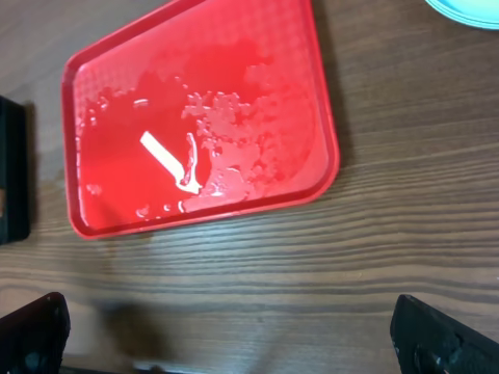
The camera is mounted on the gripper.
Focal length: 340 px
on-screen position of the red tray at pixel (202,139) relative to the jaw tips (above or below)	above
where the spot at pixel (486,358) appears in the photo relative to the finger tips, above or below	below
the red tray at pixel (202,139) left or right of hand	left
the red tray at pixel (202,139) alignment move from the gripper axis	3.8 centimeters to the left, 5.5 centimeters down
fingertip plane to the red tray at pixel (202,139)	34.6 centimeters
